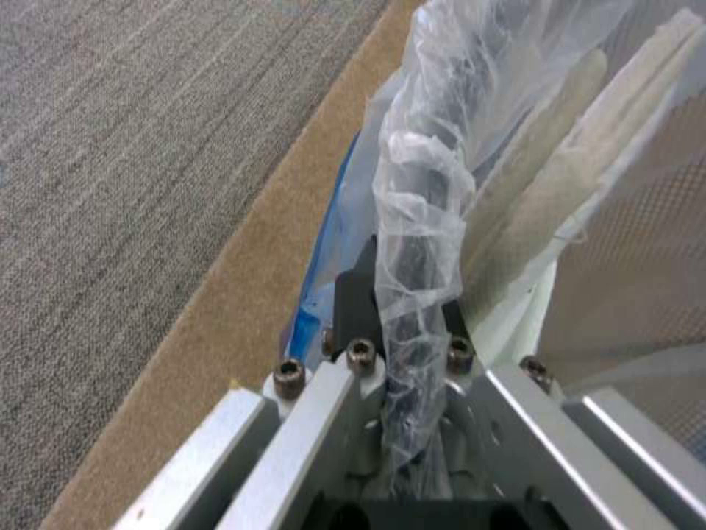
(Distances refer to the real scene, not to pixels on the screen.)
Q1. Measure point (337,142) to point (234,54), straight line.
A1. 206 mm.

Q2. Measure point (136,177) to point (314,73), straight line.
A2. 297 mm.

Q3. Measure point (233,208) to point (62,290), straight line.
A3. 197 mm.

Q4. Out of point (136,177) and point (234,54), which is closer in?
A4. Point (136,177).

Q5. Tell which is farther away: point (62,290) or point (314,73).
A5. Point (314,73).

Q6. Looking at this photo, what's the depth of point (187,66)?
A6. 541 mm.

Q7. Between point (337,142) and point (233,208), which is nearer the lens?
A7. Point (233,208).

